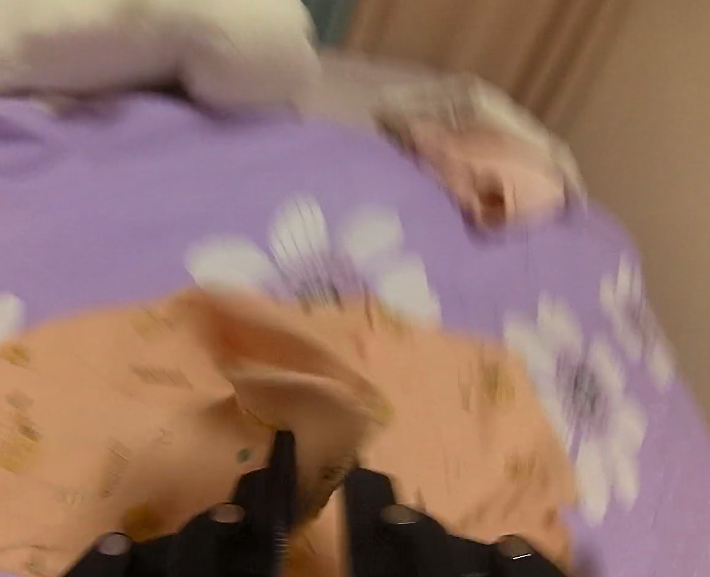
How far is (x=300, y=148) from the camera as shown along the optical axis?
384 millimetres

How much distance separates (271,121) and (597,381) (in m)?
0.460

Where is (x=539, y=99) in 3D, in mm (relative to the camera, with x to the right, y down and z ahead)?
(680, -718, 1154)

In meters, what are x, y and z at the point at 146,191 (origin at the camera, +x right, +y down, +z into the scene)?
(-0.193, -0.099, 0.312)

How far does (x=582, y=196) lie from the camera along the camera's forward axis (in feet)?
1.682

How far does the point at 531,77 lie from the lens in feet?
3.615

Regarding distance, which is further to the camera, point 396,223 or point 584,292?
point 584,292

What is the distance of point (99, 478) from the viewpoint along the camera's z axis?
14.2 cm

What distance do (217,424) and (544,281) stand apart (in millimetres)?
418

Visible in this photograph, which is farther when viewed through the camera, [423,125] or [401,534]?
[423,125]

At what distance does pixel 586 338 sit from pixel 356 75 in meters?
0.727

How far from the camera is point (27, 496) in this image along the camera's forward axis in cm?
11.3

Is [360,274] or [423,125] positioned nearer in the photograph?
[360,274]

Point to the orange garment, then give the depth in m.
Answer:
(78, 404), 0.164 m

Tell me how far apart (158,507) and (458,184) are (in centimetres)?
42.7

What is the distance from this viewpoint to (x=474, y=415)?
25.8 centimetres

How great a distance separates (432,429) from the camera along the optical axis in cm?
23.9

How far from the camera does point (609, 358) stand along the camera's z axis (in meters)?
0.406
